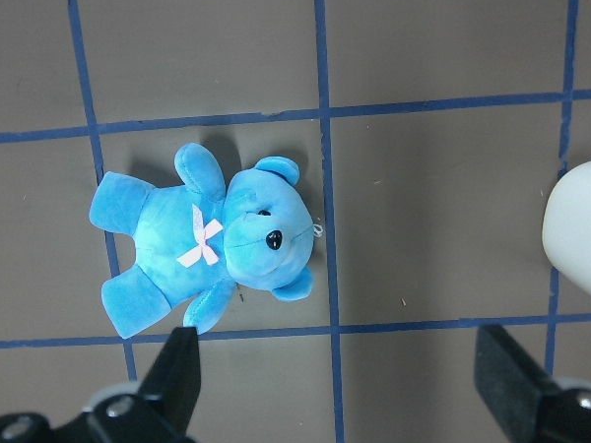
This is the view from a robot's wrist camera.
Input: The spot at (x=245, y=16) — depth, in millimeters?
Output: 451
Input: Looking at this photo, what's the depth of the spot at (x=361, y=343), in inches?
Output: 19.6
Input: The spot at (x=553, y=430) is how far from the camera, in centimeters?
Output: 9.7
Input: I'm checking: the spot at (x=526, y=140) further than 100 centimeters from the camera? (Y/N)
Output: N.
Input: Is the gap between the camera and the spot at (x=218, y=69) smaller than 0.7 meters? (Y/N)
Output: Y.
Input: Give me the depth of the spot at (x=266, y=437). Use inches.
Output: 20.3
